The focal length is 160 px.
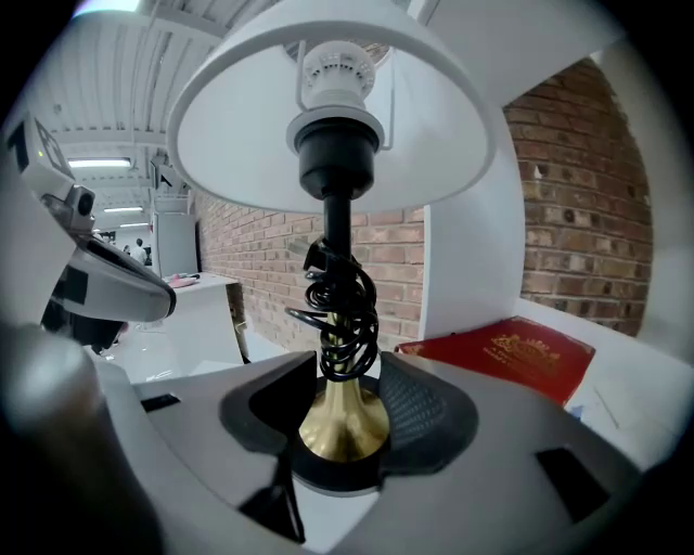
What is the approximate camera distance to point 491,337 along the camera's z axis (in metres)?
0.187

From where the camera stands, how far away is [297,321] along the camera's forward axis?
76.4 centimetres

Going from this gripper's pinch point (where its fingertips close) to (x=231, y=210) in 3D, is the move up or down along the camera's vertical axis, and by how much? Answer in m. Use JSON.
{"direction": "up", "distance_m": 0.534}

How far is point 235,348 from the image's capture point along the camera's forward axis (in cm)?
102.4

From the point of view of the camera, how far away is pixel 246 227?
3.003ft

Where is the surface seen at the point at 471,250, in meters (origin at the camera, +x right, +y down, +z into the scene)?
(0.180, -0.036, 0.207)

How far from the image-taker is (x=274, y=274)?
80.6cm

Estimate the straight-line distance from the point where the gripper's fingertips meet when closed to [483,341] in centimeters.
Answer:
21.3

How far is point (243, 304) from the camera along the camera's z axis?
1.091 meters

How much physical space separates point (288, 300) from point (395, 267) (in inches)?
21.49

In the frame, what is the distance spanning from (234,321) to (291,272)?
90.8cm

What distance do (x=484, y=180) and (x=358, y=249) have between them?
39.3 centimetres

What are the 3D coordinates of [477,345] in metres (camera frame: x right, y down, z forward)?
(0.173, 0.094, 0.177)

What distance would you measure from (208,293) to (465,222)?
128.1 cm

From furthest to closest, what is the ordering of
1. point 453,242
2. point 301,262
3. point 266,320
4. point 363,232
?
1. point 266,320
2. point 301,262
3. point 363,232
4. point 453,242

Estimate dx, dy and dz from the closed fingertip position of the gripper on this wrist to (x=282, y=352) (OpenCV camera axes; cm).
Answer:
(-38.6, 40.8, 77.4)

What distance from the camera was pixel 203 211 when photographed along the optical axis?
152.1 centimetres

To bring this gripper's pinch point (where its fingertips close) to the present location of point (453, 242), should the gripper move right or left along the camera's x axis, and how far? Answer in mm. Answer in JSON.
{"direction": "right", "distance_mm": 152}

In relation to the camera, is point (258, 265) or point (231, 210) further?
point (231, 210)

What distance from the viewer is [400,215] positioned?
0.445 meters

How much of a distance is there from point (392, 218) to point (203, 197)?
2.307m

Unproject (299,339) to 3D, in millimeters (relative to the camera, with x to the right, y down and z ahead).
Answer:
(-248, 328, 781)

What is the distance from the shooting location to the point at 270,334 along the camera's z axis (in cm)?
93.8

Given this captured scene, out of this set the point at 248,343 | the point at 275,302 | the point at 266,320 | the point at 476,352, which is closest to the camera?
the point at 476,352

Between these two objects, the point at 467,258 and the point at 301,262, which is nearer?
the point at 467,258

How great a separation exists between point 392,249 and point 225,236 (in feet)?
4.411

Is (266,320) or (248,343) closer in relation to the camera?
(266,320)
